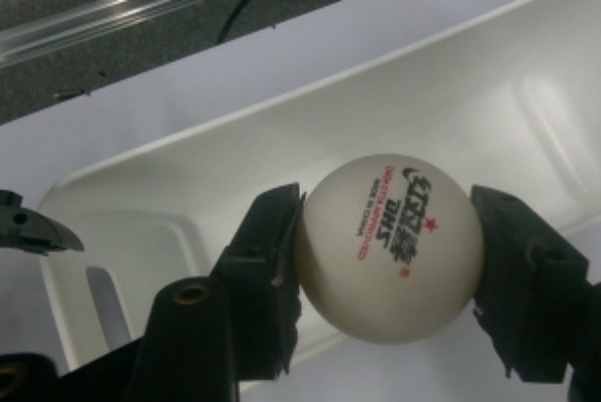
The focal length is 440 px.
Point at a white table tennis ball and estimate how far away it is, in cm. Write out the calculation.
Position in the image: (390, 231)
Edges: (389, 155), (389, 343)
Span in pixels = 343 - 155 = 188 px
True span ~ 3.9 cm
Depth = focal length * true span / span in pixels = 440 * 3.9 / 188 = 9.1 cm
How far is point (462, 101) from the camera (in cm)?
26.8
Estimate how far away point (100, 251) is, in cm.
18.9
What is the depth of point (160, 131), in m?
0.274
